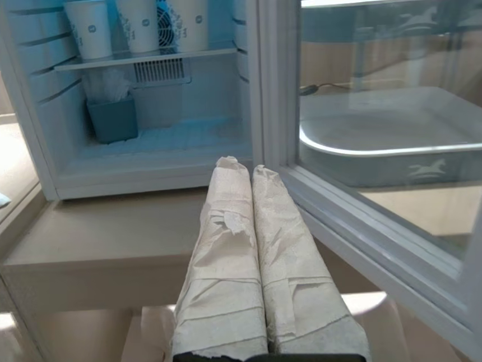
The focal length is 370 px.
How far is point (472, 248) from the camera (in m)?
0.273
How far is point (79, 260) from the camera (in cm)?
48.3
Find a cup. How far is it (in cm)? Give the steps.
Position in the image: (88, 17)
Endpoints: (72, 31), (109, 26)
Size in the image = sqrt((109 - 72)^2 + (31 - 26)^2) = 37 px
Real size ≈ 6.0 cm
Distance = focal length * real size / size in the image = 370 * 6.0 / 37 = 60.0 cm
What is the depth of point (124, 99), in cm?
65.3
